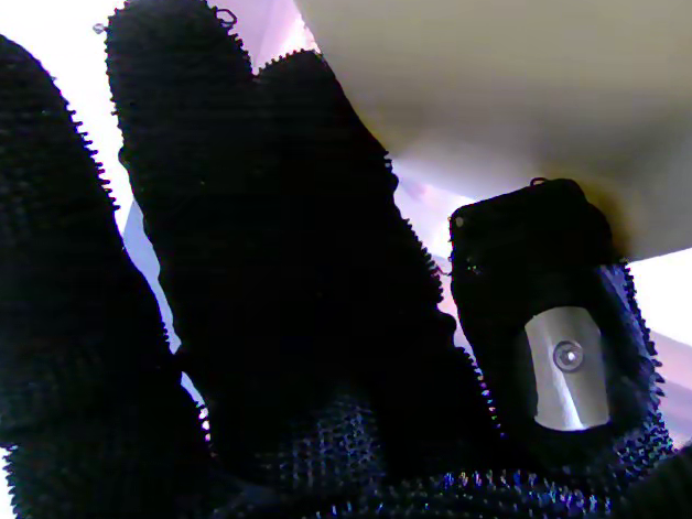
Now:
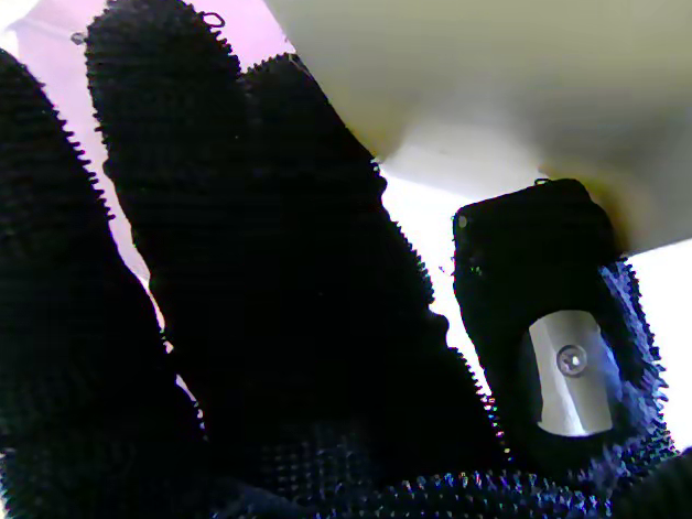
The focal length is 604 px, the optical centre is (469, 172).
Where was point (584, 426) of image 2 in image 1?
moved
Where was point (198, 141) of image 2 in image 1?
moved
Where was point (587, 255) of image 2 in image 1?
on the gripper
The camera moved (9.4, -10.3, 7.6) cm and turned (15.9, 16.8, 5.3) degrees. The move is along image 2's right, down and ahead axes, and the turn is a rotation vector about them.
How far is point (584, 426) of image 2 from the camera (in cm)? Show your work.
Match in image 1: it moved, so can't triangulate
Depth by eye ≈ 8.1 cm
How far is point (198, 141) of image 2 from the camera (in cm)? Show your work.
Match in image 1: it moved, so can't triangulate
Depth by eye ≈ 8.3 cm
